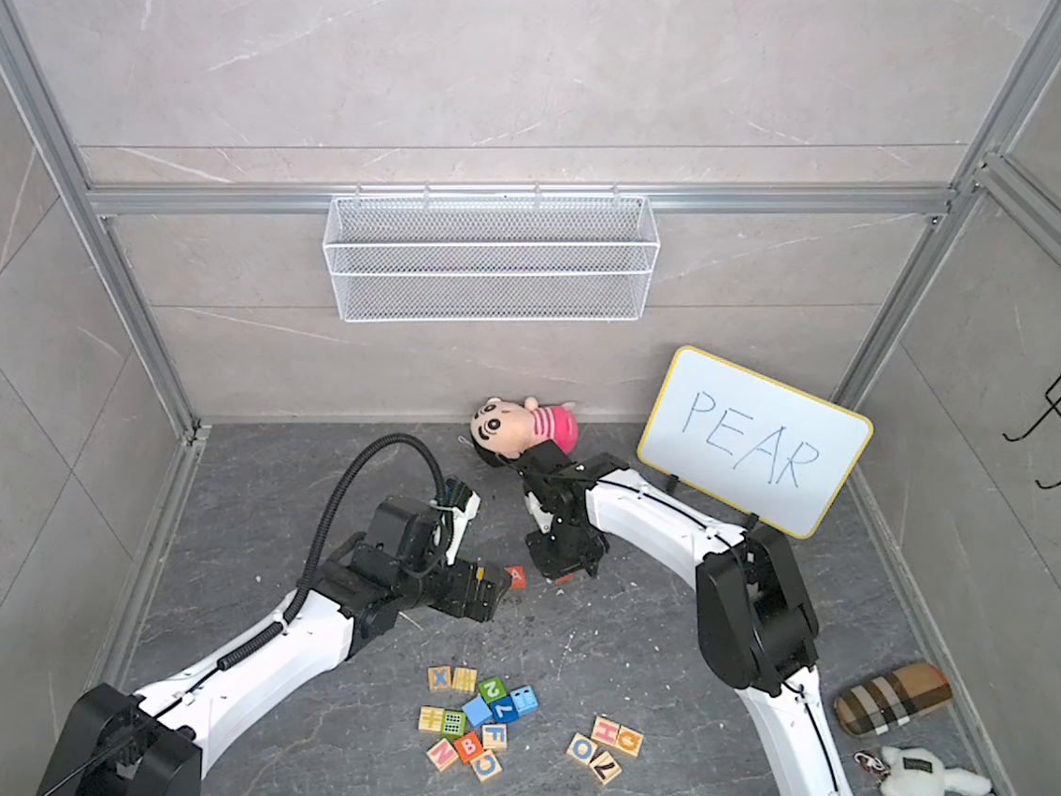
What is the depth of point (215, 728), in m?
0.464
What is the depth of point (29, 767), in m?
0.445
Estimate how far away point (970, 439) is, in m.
0.967
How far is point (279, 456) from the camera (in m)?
1.188
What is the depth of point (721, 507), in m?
1.108
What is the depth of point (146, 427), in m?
1.159
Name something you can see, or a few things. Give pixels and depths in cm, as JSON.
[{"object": "wooden N block", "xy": [444, 754], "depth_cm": 84.9}, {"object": "white plush toy", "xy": [917, 779], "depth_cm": 81.2}, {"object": "white wire mesh basket", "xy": [382, 270], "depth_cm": 95.5}, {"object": "wooden 7 block", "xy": [605, 767], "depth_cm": 83.8}]
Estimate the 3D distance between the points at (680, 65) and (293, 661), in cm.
80.0
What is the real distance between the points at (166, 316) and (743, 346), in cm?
95.2
